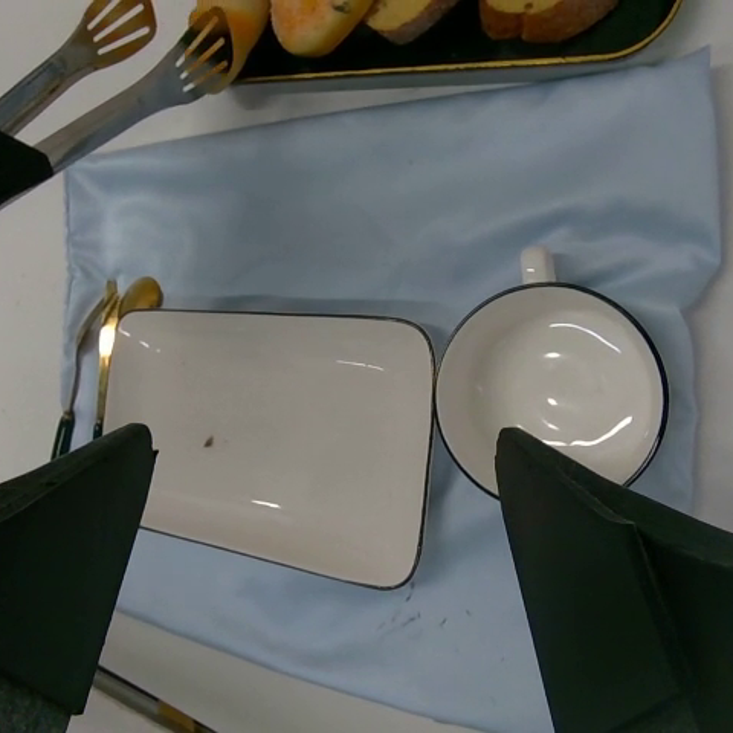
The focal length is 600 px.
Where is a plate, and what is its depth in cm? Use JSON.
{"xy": [289, 420], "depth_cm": 38.4}
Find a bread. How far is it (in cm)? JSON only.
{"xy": [539, 26], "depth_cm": 32.1}
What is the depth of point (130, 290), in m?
0.469
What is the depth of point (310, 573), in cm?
35.8
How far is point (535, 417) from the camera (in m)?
0.315
